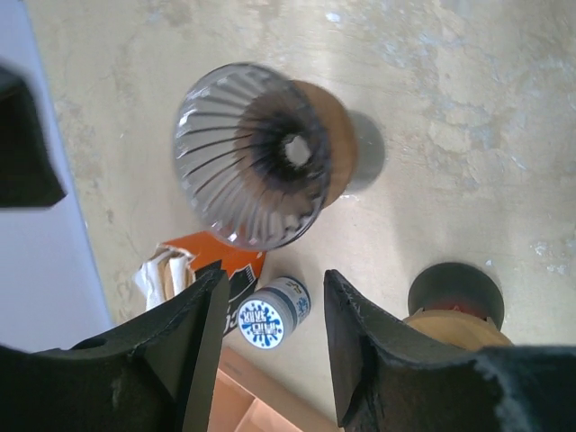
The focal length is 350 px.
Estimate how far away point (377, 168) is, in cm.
37.5
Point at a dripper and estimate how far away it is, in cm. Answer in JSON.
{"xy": [226, 172], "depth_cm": 25.1}
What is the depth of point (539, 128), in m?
0.308
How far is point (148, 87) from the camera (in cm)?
48.8
